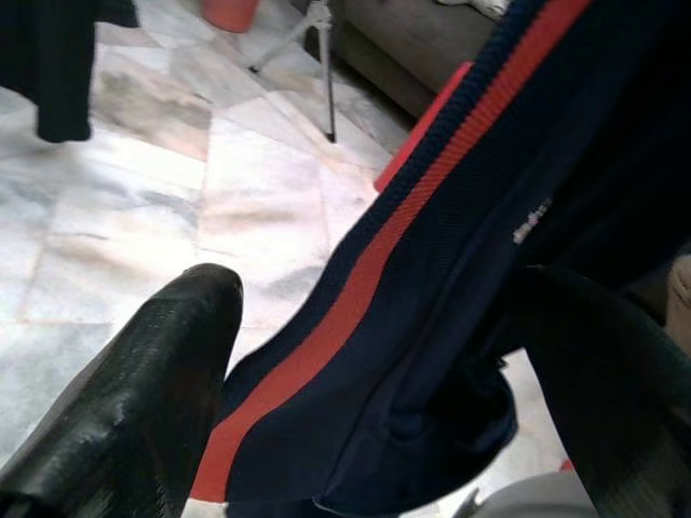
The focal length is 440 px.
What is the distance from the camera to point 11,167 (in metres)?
0.878

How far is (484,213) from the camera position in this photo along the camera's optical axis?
85mm

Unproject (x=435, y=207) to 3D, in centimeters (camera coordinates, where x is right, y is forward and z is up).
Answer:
(1.6, 8.1, 0.9)

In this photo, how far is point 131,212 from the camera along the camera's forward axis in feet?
3.020

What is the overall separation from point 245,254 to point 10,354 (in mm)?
449

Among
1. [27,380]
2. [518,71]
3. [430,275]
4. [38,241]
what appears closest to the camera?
[518,71]

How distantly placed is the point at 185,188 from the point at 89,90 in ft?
0.918

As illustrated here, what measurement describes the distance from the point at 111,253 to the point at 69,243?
76 millimetres

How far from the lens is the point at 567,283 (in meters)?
0.084

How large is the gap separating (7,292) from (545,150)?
0.901 m

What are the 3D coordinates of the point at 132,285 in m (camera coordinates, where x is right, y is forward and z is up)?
(-0.414, 0.823, -0.052)

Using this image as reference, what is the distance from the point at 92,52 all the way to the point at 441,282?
892 millimetres

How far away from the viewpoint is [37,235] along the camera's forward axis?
2.665 ft

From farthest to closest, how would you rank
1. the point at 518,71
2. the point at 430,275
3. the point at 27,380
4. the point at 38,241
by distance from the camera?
the point at 38,241 > the point at 27,380 > the point at 430,275 > the point at 518,71

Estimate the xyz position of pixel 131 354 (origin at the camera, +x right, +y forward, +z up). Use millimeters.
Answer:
(-30, 60, -13)

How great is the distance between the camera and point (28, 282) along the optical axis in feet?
2.476

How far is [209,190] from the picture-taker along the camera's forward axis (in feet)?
3.431

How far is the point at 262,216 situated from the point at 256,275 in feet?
0.594

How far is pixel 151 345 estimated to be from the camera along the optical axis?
0.062 meters

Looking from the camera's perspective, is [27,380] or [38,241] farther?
[38,241]

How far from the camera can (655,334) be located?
0.230 ft

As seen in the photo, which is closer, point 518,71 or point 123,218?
point 518,71

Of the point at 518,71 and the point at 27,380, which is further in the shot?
the point at 27,380
